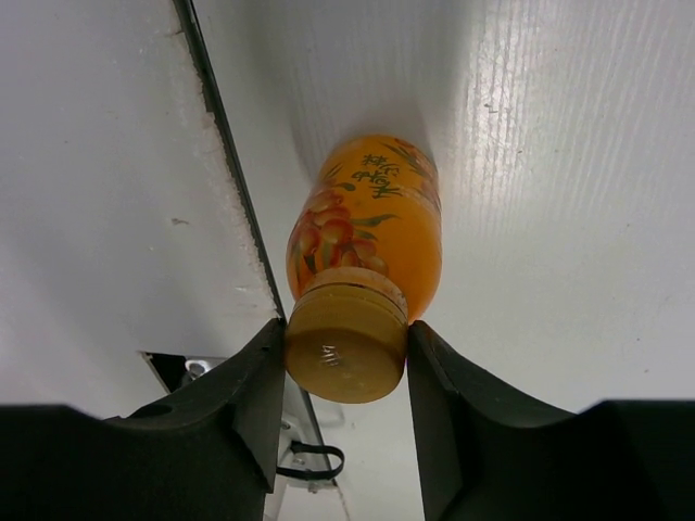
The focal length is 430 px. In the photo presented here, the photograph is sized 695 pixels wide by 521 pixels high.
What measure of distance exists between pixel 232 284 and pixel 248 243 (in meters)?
0.037

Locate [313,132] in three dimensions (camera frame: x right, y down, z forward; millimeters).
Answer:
(-20, -65, 208)

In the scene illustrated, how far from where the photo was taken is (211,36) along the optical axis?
18.7 cm

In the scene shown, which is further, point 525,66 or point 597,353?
point 597,353

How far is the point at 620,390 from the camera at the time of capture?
0.286 m

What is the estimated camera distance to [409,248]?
0.156 m

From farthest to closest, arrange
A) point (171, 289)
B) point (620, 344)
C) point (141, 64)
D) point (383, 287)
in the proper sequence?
point (171, 289)
point (620, 344)
point (141, 64)
point (383, 287)

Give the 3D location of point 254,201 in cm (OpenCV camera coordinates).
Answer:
(-5.6, -3.6, 23.7)

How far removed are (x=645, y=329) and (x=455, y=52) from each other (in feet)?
0.643

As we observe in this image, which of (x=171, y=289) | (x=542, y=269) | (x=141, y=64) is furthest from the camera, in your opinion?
(x=171, y=289)

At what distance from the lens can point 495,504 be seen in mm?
63

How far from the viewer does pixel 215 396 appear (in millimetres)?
81

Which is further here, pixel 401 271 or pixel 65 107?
pixel 65 107

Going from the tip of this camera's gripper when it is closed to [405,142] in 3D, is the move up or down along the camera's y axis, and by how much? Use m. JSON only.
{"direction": "up", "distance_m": 0.079}

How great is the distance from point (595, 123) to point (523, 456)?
0.180 m

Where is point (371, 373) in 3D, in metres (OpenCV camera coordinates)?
(0.005, 0.033, 0.132)

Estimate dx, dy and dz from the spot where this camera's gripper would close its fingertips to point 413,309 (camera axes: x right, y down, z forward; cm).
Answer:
(2.4, -0.5, 0.8)

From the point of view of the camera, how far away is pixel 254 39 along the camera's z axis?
18.6cm

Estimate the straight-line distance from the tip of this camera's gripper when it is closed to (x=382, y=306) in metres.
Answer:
0.023

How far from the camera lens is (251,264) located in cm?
26.3

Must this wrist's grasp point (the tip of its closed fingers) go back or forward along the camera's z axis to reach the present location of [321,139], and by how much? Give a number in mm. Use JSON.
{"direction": "forward", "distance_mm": 60}

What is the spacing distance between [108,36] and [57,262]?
0.558ft

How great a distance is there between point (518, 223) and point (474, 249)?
27mm

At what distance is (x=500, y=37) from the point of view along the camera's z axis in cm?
17.1

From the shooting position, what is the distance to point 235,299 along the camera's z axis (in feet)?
0.932

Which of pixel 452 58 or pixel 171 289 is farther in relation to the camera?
pixel 171 289

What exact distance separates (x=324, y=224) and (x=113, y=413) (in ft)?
1.232
